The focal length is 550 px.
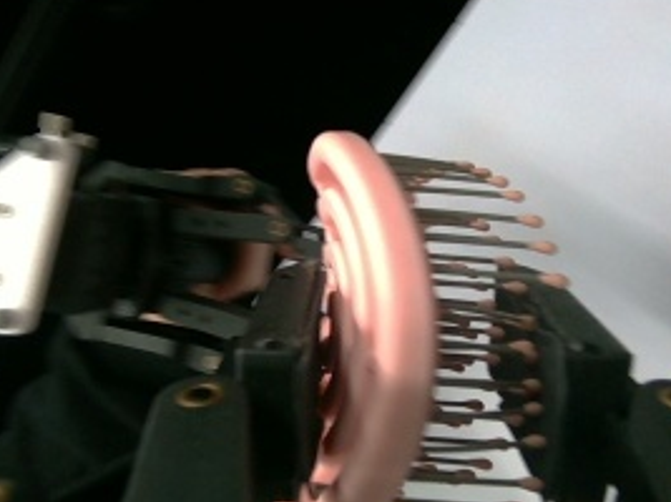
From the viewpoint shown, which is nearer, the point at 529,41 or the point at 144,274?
the point at 144,274

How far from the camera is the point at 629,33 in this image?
0.38 meters

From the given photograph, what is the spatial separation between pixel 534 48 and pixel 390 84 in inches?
31.17

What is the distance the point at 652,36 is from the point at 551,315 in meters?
0.37

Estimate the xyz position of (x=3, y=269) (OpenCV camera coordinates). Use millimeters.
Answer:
(-106, 6, 178)

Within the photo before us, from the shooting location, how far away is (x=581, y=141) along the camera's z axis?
0.37m

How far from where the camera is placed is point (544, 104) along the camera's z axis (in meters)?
0.42

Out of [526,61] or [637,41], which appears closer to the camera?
[637,41]

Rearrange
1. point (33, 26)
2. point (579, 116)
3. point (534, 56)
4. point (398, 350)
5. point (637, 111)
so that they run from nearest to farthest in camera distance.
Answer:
point (398, 350) < point (637, 111) < point (579, 116) < point (534, 56) < point (33, 26)

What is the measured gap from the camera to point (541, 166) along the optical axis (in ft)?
1.28

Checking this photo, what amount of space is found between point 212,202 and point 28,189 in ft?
0.21

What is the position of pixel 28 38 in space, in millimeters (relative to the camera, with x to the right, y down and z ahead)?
(-517, -358, 942)

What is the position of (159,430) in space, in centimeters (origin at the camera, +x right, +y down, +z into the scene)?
(-2.0, 2.0, 6.2)

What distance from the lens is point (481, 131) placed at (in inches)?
18.09

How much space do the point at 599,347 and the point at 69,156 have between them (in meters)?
0.17

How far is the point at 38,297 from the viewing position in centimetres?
18.2

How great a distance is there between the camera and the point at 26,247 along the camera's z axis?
0.586 feet

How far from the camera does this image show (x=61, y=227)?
0.619 ft

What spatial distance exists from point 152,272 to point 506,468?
210mm

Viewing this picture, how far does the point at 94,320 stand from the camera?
22.0 cm

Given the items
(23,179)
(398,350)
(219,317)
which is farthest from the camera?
(219,317)

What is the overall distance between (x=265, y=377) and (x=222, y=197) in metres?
0.15

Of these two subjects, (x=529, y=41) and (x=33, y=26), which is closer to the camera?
(x=529, y=41)
